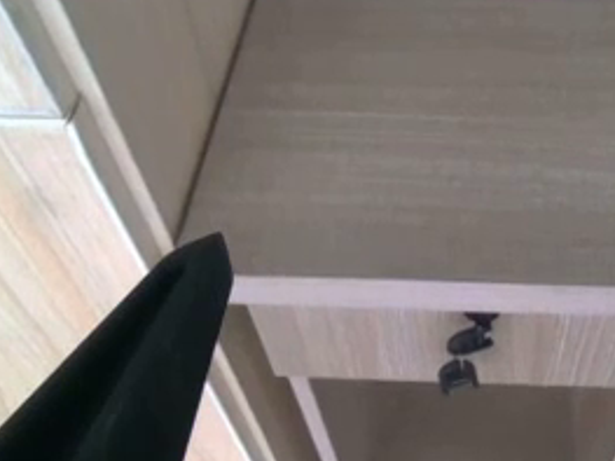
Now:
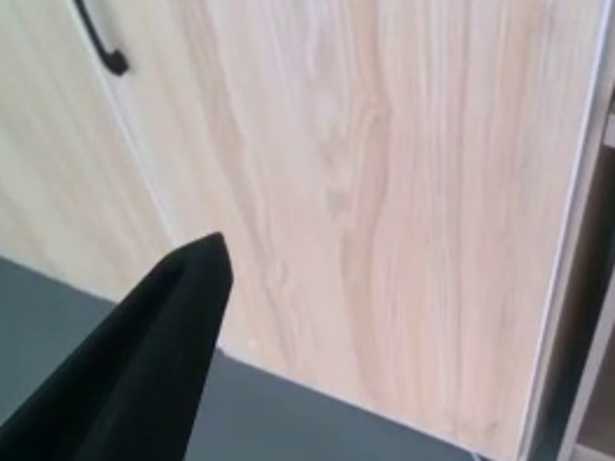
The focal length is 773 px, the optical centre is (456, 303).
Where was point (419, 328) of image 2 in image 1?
out of view
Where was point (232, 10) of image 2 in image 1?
out of view
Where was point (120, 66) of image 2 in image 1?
out of view
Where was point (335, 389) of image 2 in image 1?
out of view
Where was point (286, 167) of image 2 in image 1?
out of view
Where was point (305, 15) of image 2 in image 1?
out of view
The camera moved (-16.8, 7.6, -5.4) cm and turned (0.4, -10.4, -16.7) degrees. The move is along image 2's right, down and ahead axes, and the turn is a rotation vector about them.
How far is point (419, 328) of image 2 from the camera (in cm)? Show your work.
Match in image 1: out of view, so can't triangulate
Estimated depth ~ 81.3 cm
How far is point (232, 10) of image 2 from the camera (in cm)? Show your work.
Match in image 1: out of view, so can't triangulate
Estimated depth ~ 55.4 cm
